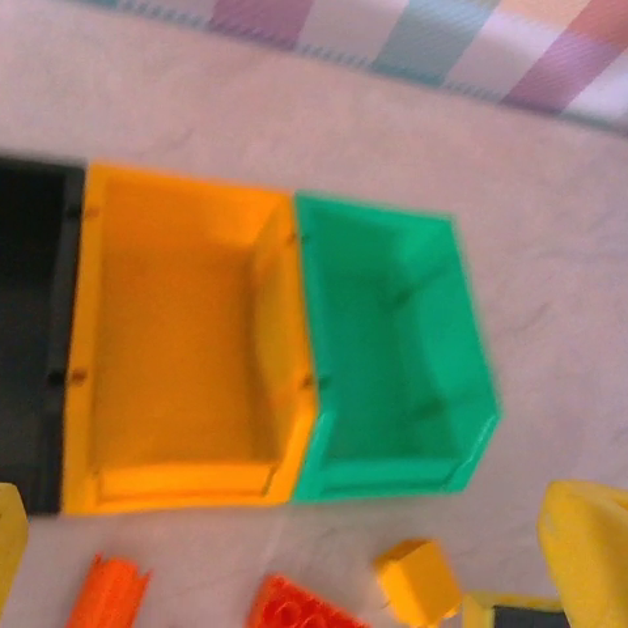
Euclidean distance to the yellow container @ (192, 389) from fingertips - 24 centimeters
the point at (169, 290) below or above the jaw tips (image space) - above
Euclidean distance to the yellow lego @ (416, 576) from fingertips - 25 centimeters
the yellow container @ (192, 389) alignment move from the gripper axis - 5 centimeters left, 11 centimeters down
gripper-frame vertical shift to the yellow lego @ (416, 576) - 20 centimeters down
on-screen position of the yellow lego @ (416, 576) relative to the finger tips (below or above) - below
